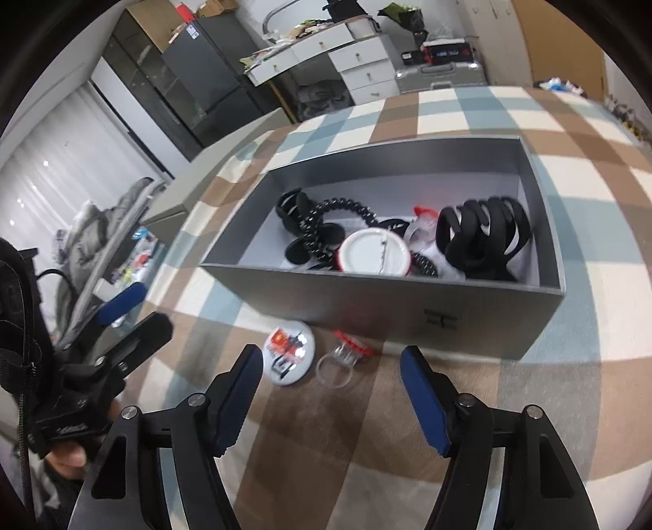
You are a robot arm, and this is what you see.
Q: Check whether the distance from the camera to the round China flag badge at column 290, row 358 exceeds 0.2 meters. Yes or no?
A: no
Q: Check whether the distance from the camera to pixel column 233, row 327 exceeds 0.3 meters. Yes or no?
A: no
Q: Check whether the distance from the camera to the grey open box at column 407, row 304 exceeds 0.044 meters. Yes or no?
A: yes
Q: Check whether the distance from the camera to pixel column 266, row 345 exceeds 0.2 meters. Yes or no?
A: no
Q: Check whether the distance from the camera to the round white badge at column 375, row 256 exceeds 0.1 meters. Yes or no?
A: yes
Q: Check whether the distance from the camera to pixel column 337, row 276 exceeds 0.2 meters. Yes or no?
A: no
